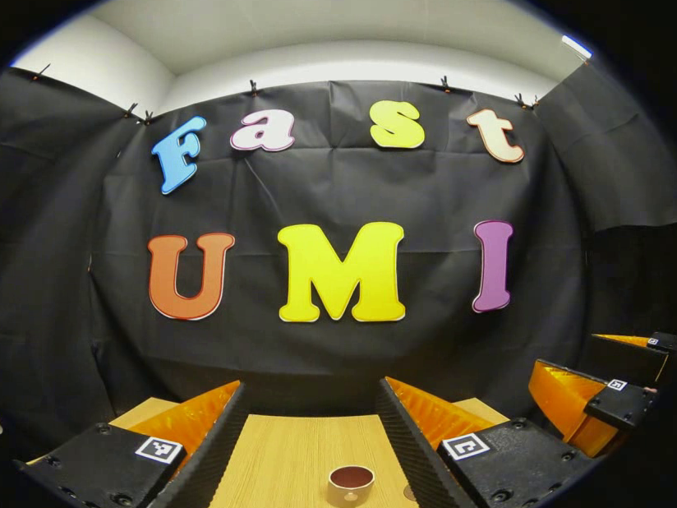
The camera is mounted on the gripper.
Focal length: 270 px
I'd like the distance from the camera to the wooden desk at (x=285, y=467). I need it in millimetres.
Around 349 mm.
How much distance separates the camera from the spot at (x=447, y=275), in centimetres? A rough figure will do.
Around 69 cm.
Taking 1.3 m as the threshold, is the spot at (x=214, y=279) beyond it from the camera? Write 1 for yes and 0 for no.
0
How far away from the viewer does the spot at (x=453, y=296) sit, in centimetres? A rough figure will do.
Around 67 cm.
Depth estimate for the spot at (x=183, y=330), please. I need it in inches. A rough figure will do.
Around 24 in.
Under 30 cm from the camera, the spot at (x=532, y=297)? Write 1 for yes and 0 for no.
0
